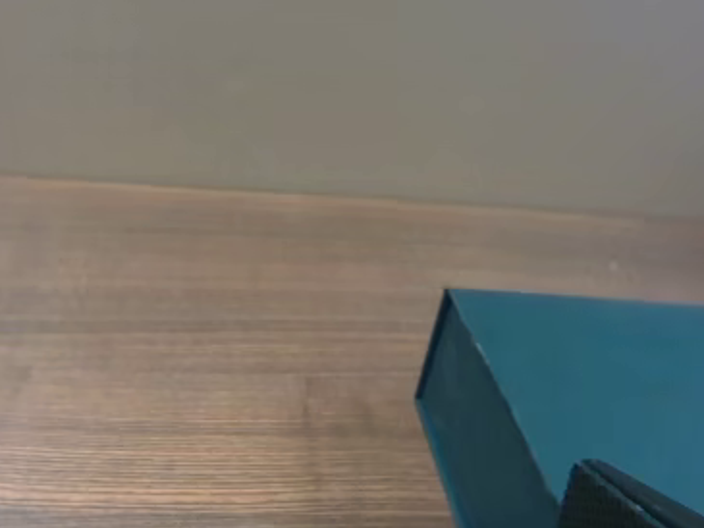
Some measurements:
How far back from the lens is point (x=342, y=170)?
25.0 in

Does point (x=132, y=503) sit beyond the 7 in mark from the camera? (Y/N)
Y

Quick one: depth of point (x=116, y=394)?
13.4 in

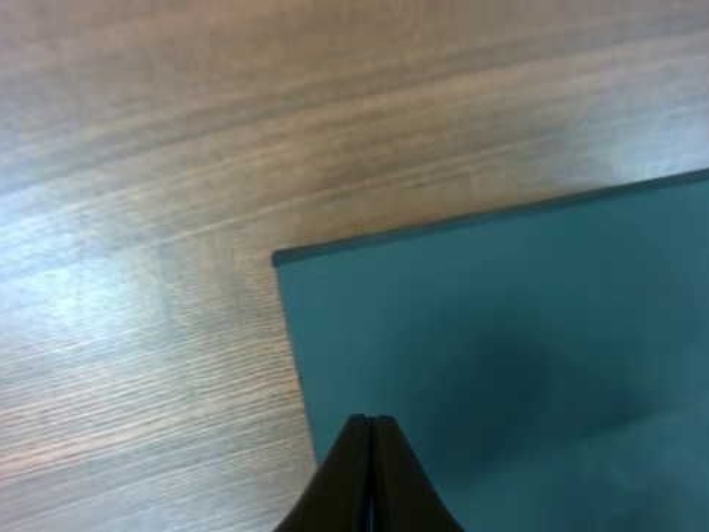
How far back from the lens is point (x=415, y=495)?
2.4 in

Does point (x=307, y=256) sit beyond the 4.7 in mark from the camera? (Y/N)
Y

Quick one: depth of point (x=92, y=421)?
10.1 in

